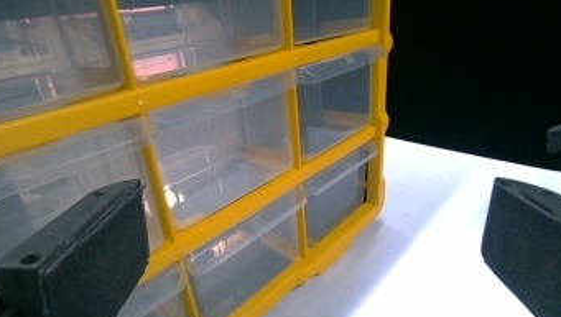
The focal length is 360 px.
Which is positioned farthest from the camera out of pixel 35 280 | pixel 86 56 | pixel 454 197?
pixel 454 197

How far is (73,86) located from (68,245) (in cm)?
12.4

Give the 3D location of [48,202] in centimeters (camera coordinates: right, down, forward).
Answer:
(-10.8, 2.1, 16.3)

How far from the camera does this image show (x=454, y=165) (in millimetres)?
545

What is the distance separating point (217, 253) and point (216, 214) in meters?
0.027

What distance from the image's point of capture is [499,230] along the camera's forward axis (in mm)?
89

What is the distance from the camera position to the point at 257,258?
11.31 inches

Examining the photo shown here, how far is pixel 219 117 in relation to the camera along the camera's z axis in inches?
8.93

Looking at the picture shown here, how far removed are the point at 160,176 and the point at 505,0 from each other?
0.976 meters

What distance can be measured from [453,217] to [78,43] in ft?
1.362

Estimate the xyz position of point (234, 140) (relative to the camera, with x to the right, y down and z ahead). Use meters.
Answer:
(-0.031, -0.012, 0.243)

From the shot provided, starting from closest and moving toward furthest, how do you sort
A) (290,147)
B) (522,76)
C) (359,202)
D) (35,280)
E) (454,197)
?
(35,280) → (290,147) → (359,202) → (454,197) → (522,76)

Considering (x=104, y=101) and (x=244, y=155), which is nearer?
(x=104, y=101)

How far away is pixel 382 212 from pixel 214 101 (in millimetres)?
303

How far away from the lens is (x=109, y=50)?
0.170 meters

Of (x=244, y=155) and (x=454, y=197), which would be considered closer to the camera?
(x=244, y=155)

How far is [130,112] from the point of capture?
0.178 meters

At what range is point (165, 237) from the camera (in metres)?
0.212

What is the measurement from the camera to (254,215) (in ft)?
0.860

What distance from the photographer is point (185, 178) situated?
0.718 feet

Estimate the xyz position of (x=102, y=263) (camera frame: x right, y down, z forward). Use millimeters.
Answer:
(-37, 22, 73)

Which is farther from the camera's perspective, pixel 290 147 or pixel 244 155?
pixel 290 147

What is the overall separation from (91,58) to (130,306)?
13.4 cm
